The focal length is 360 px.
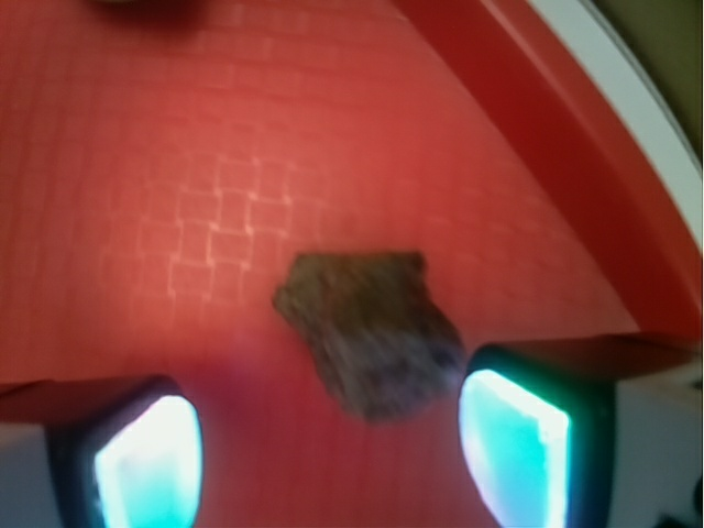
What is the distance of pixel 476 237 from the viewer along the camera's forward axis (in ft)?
0.314

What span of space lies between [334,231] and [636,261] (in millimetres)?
80

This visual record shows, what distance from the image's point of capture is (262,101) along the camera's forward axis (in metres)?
0.091

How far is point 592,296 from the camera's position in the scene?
10.0cm

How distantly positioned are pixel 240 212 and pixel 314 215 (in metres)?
0.019

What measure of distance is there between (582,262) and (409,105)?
66 millimetres

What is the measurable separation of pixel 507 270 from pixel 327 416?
0.202 ft

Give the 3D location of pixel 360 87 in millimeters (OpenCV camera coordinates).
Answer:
(7, -47, 93)

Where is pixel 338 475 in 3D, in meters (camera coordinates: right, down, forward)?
(0.001, 0.054, 0.093)

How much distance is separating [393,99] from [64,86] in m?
0.085

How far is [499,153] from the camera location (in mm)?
97

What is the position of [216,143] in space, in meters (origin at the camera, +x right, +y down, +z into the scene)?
(-0.030, -0.032, 0.090)

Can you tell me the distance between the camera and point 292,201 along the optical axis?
92mm

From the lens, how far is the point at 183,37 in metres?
0.089

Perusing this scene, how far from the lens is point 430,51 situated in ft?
0.313

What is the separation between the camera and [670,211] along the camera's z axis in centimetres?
8.2

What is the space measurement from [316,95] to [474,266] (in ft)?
0.200

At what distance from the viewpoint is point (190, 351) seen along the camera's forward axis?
90 mm
